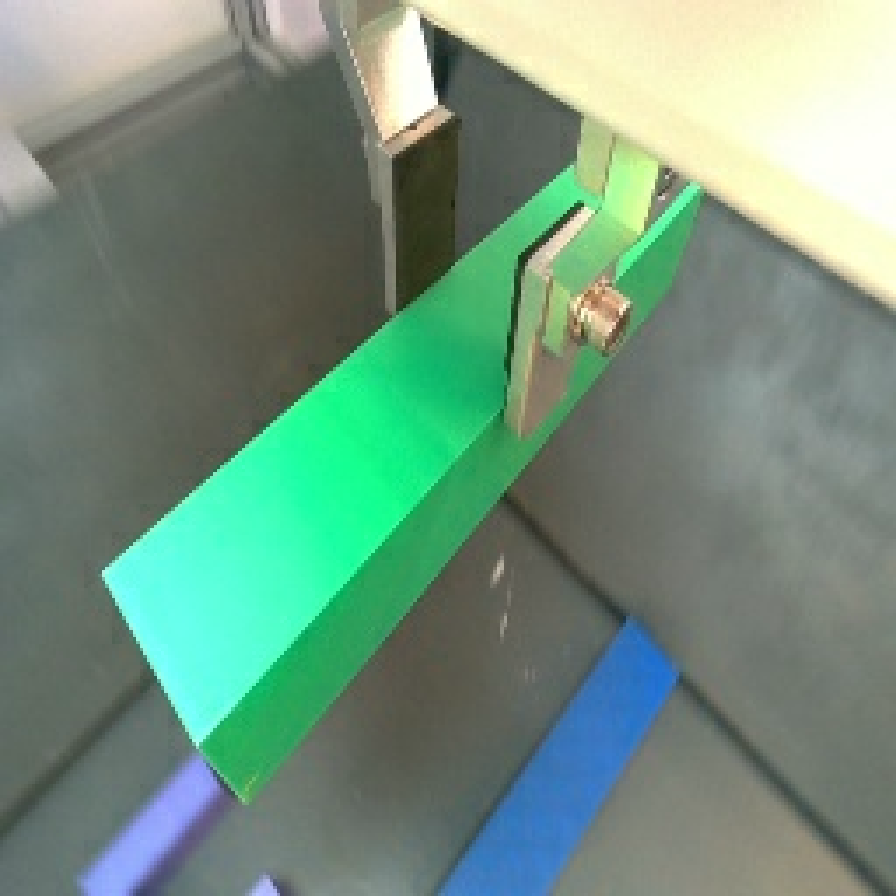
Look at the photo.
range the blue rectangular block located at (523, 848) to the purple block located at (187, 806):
6.9 inches
